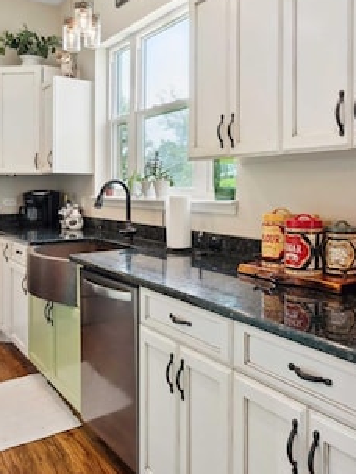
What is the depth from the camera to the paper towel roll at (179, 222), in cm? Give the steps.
Edges: (177, 195), (177, 250)
True span parallel to the image plane ~ 30.4 cm
Span in the image = 250 - 195 = 55 px
Focal length ~ 470 px
Distance from the camera = focal length * true span / span in the image = 470 * 30.4 / 55 = 259.8 cm
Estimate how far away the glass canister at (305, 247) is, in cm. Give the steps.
Edges: (303, 213), (303, 273)
True span parallel to the image plane ~ 21.9 cm
Span in the image = 273 - 213 = 60 px
Distance from the camera = focal length * true span / span in the image = 470 * 21.9 / 60 = 171.6 cm
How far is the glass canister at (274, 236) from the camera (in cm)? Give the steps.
Edges: (278, 208), (267, 262)
True span parallel to the image plane ~ 22.6 cm
Span in the image = sqrt((278 - 267)**2 + (262 - 208)**2) = 55 px
Distance from the camera = focal length * true span / span in the image = 470 * 22.6 / 55 = 193.1 cm
